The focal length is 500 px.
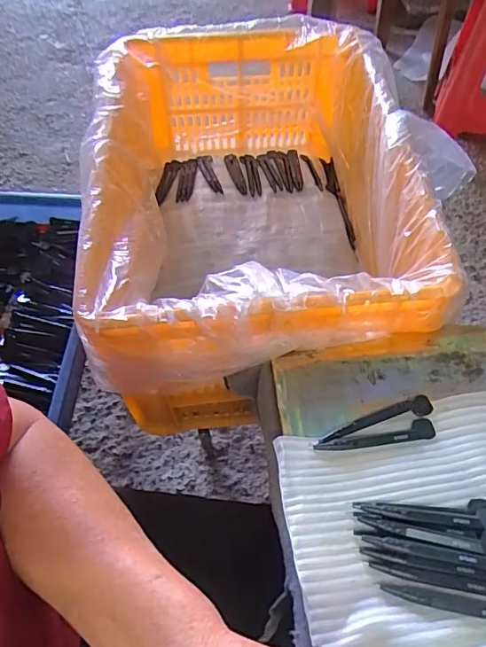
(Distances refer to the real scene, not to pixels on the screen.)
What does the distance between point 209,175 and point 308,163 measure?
16.2cm

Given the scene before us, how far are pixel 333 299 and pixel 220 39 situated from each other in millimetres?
421

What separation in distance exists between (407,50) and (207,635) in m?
1.674

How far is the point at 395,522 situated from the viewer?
34.5 cm

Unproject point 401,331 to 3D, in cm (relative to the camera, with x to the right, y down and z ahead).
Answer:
(14.5, 0.8, 46.0)

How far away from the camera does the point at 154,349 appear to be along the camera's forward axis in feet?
1.465

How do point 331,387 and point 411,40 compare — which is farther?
point 411,40

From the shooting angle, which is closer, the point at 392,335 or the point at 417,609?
the point at 417,609

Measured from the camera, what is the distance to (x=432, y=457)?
1.267 feet

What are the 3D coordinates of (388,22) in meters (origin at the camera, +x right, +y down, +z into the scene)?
(0.455, -0.940, 1.569)

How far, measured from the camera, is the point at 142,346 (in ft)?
1.453

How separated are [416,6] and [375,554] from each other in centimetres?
161.6

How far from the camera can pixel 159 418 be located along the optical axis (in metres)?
0.632

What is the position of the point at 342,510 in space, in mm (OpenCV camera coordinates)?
(71, 134, 359)

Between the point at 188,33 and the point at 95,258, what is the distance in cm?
36.3

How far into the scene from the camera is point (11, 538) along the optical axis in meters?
0.276

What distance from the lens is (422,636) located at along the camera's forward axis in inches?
12.33

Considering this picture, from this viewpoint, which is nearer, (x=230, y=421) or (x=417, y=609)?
(x=417, y=609)

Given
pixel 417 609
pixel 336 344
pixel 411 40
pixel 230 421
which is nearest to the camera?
pixel 417 609

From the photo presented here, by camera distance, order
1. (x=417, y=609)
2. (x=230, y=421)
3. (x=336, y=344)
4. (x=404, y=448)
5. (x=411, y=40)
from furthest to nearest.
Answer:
(x=411, y=40), (x=230, y=421), (x=336, y=344), (x=404, y=448), (x=417, y=609)

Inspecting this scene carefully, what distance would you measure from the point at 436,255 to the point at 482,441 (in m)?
0.169

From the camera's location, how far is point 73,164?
129.3 centimetres

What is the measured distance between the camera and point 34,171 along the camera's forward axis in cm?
129.2
